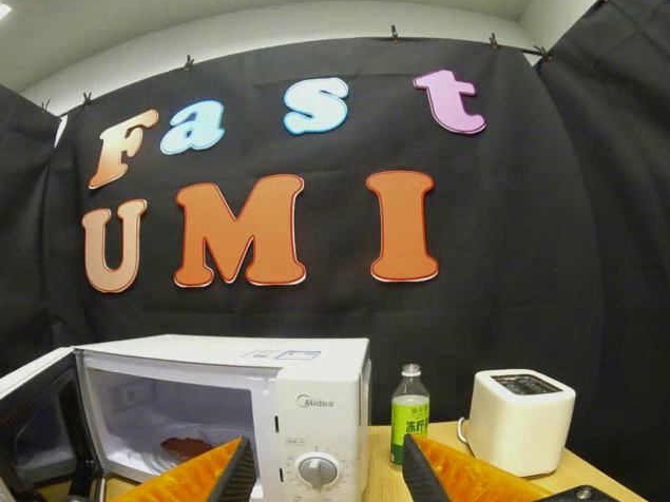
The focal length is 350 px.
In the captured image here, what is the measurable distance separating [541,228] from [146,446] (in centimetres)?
101.5

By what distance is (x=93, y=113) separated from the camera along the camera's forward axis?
1.038 m

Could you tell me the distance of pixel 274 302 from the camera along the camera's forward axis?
30.81 inches

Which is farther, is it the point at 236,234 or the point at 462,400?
the point at 236,234

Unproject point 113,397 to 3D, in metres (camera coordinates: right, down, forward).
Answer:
(-0.362, 0.257, 0.407)

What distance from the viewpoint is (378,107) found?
0.859 metres

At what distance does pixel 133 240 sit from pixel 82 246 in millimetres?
237

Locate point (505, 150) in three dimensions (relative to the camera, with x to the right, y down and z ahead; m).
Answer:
(0.464, -0.326, 0.798)

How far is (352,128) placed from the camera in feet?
2.785

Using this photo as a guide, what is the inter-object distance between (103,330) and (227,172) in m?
0.662

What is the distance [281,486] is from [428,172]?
796 millimetres

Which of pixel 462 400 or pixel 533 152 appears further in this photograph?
pixel 533 152

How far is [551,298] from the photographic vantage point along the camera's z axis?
70.4cm

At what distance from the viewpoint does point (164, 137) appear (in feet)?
3.044

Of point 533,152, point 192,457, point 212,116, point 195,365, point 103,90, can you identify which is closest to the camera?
point 195,365

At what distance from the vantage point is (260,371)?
12.48 inches

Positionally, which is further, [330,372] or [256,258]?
[256,258]

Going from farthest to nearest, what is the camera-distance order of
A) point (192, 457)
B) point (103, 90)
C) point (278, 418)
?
point (103, 90) > point (192, 457) > point (278, 418)

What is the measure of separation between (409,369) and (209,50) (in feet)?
4.725

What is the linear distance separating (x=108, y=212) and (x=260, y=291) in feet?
1.997

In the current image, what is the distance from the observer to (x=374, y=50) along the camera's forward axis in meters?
0.934

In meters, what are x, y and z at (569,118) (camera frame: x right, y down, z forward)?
(0.736, -0.507, 0.793)

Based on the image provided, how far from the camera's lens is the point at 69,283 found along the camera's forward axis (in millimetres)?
864
